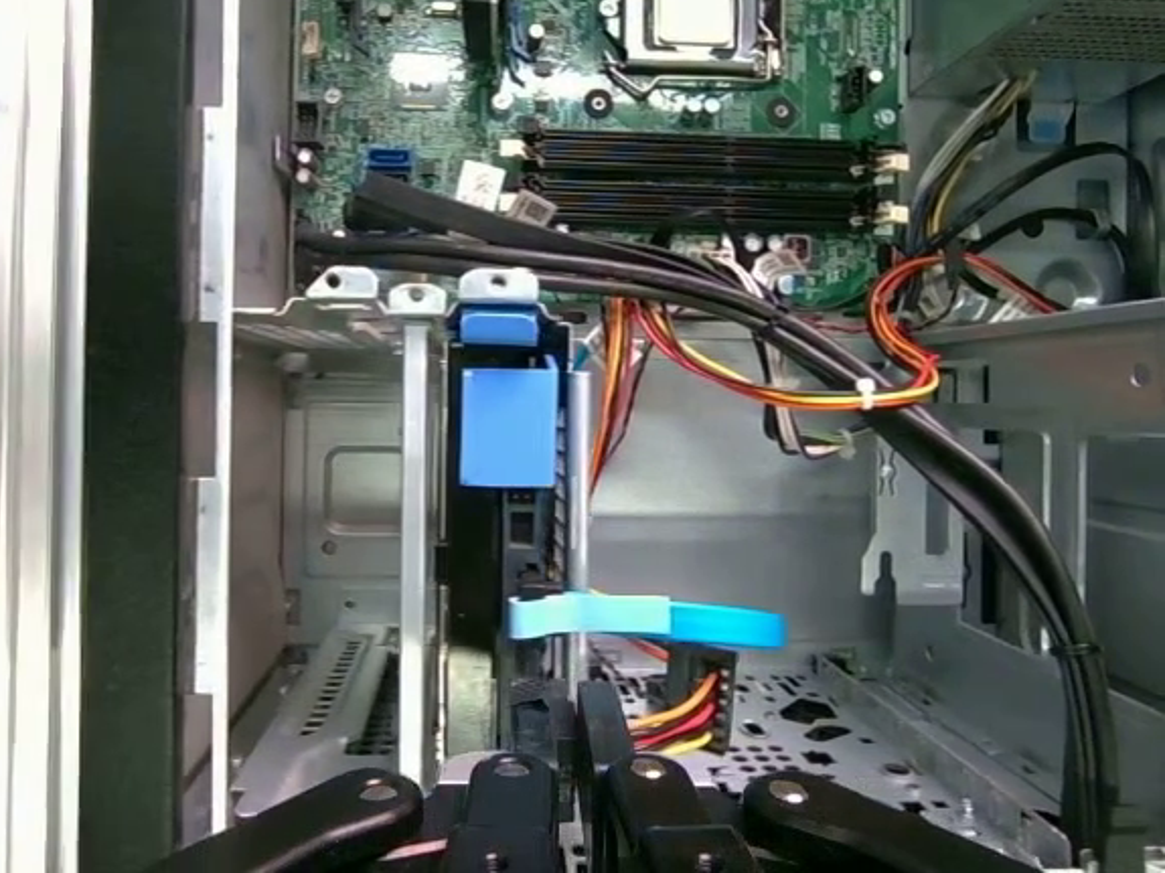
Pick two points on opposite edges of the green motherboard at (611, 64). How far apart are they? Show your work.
True size ~ 24.8 cm
Edges: (296, 64), (900, 64)
Apparent size = 900 - 296 = 604 px
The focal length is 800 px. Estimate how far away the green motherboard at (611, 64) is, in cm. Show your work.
Distance from the camera = focal length * true size / apparent size = 800 * 24.8 / 604 = 32.8 cm
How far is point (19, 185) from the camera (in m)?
0.326
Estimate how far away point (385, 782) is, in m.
0.107
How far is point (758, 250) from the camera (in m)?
0.317
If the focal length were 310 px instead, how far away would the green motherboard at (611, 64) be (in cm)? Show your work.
Distance from the camera = focal length * true size / apparent size = 310 * 24.8 / 604 = 12.7 cm
